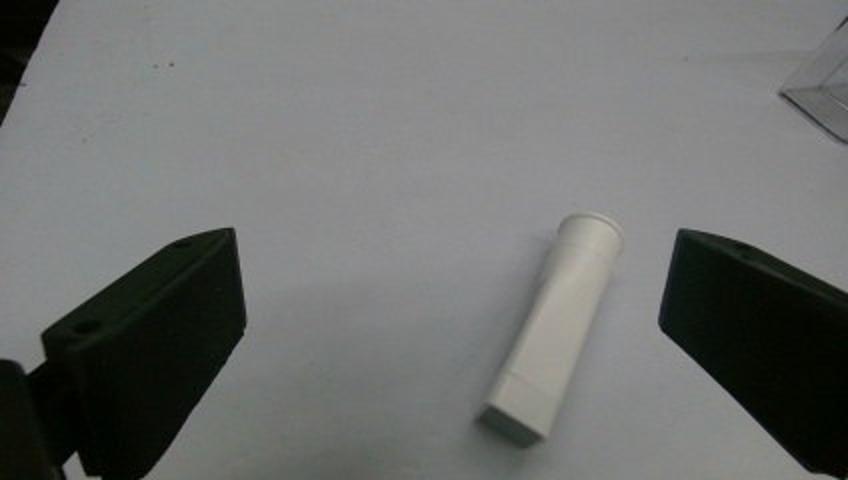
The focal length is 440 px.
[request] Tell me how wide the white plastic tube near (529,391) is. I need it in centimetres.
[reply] about 2.0cm
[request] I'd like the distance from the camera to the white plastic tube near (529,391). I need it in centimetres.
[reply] about 13.2cm
